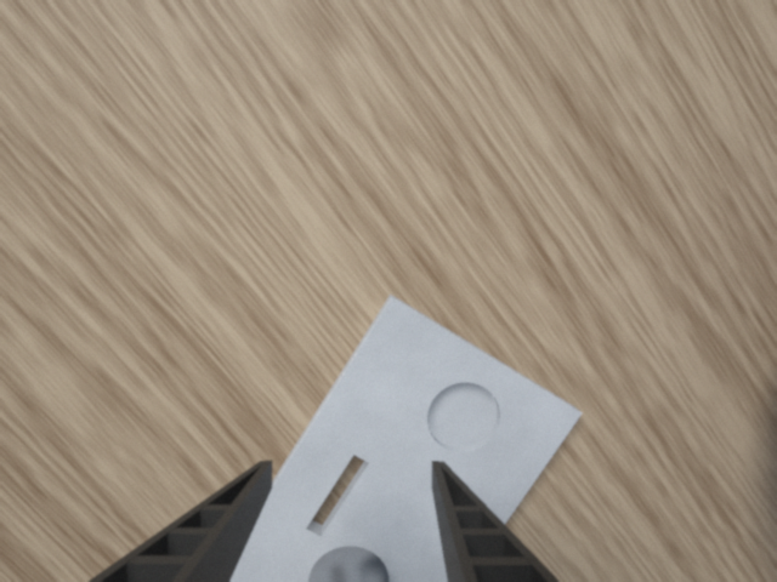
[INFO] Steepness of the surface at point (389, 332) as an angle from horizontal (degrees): 0
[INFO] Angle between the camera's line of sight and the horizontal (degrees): 81
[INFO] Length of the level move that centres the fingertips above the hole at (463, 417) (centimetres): 5.3
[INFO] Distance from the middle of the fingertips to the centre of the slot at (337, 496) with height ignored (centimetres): 5.7
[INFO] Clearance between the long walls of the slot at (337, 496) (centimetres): 0.8
